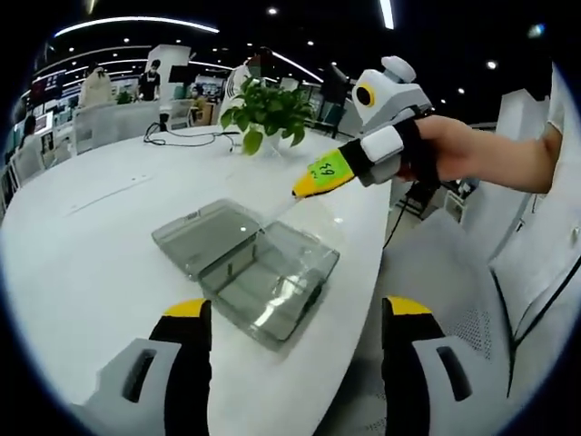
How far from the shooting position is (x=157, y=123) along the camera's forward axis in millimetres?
642

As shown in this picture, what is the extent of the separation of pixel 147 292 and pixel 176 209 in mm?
192

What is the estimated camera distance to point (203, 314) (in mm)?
85

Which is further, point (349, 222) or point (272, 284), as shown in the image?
point (349, 222)

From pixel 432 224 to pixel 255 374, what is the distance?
1.173ft

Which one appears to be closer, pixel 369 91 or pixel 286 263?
pixel 369 91

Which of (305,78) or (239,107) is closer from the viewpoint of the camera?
(239,107)

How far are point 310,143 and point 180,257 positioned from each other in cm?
114.0

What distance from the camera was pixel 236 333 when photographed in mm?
176

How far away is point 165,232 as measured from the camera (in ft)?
0.77

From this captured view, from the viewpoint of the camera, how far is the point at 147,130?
1.926 feet

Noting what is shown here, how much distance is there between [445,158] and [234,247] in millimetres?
268

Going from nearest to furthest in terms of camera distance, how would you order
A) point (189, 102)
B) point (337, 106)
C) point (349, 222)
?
point (349, 222)
point (337, 106)
point (189, 102)

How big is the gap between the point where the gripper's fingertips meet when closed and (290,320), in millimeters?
114

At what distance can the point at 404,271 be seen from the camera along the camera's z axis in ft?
0.91

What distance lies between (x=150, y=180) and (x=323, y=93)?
197.2cm

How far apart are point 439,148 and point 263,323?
27.1cm

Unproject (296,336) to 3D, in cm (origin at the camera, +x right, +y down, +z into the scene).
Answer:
(0.2, 13.9, 19.1)

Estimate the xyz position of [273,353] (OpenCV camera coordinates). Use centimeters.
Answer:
(-2.3, 14.8, 16.7)

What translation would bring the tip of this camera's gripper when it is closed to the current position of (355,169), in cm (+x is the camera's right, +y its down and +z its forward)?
(4.2, -9.4, 2.1)

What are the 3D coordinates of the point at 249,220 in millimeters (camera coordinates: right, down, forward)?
(-76, 6, 316)

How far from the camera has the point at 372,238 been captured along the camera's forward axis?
40.6cm

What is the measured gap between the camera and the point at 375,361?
17.2 centimetres

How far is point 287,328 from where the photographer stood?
19.7cm

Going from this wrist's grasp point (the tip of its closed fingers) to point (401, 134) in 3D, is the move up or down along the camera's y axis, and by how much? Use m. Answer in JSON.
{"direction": "up", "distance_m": 0.128}

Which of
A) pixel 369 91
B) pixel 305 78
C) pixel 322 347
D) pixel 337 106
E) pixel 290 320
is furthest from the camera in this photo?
pixel 305 78

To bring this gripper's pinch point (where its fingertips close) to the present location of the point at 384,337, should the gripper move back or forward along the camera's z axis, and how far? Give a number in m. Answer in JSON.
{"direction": "back", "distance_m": 0.037}
